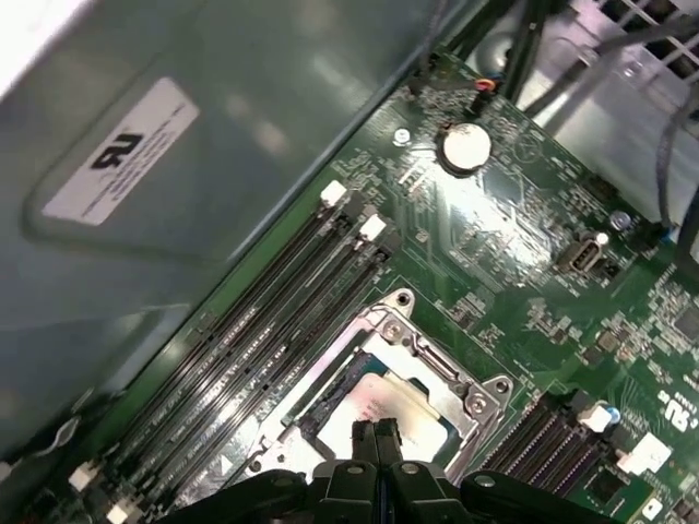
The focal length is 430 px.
1. Seen from the camera, which is farther off, the spot at pixel <400, 475> or the spot at pixel <526, 137>?
the spot at pixel <526, 137>
2. Please verify whether the lens is less than 400 millimetres from the motherboard socket near <481, 397>.
yes
3. Am I right that the spot at pixel <193, 173> is closer to the camera than the spot at pixel <79, 141>, or not?
no
4. Taking depth into account, what's the distance between the motherboard socket near <481, 397> and the spot at pixel <526, 137>? (in millimetres)
about 114 millimetres
5. Given the spot at pixel <596, 227> and the spot at pixel <427, 503>, return the one farther from the camera.
the spot at pixel <596, 227>
6. What is the depth value of the spot at pixel <197, 171>? (in millimetres)
about 102 millimetres
